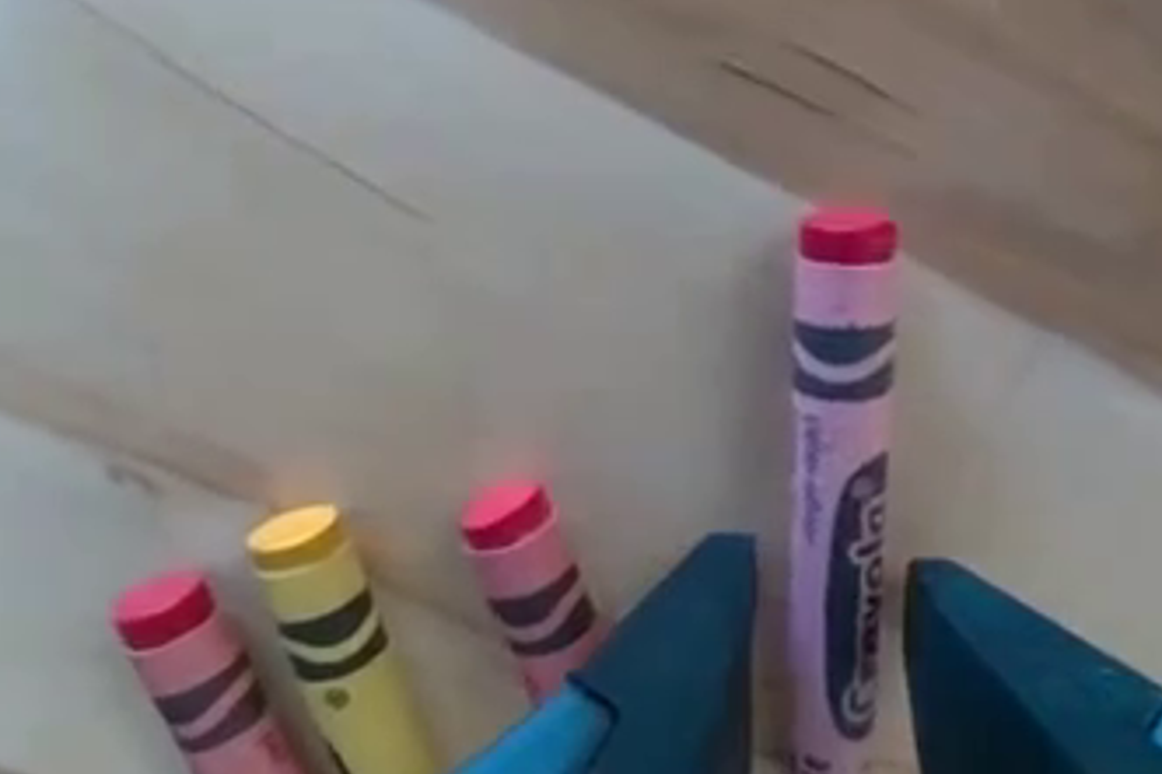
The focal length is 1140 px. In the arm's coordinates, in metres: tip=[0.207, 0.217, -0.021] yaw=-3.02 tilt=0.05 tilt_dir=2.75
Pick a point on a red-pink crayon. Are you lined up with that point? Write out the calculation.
Red-pink crayon: at (834, 439)
Where the gripper would land: (851, 597)
Error right in the image ≈ -0.003 m
Error up in the image ≈ 0.023 m
Image right, in the arm's axes = (cos(yaw), sin(yaw)) = (cos(-3.02), sin(-3.02)) = (-0.993, -0.121)
Image up, in the arm's axes = (-sin(yaw), cos(yaw)) = (0.121, -0.993)
Move = error right · image right + error up · image up = -0.003 · (-0.993, -0.121) + 0.023 · (0.121, -0.993) = (0.006, -0.022) m
Goal = tip + move = (0.207, 0.217) + (0.006, -0.022) = (0.213, 0.195) m
Length of the move = √(0.006² + (-0.022)²) = 0.023 m
Lined up (within 0.02 m)? 0.023 ≥ 0.02, so no
